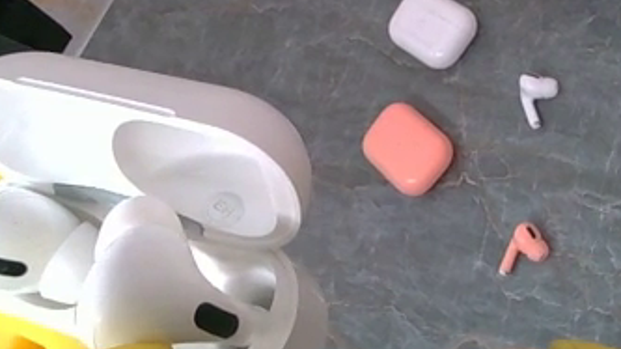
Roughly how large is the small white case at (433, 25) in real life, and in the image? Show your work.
Real size ≈ 4.2 cm
Opposite edges: (414, 54), (450, 0)
Apparent size = √((450 − 414)² + (54 − 0)²) = 65 px
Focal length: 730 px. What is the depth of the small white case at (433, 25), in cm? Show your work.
Depth = focal length × real size ÷ apparent size = 730 × 4.2 ÷ 65 = 47.2 cm
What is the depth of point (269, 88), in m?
0.56
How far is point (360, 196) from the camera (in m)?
0.48
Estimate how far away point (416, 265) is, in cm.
44.4
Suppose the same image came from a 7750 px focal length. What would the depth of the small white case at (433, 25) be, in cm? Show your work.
Depth = focal length × real size ÷ apparent size = 7750 × 4.2 ÷ 65 = 500.8 cm
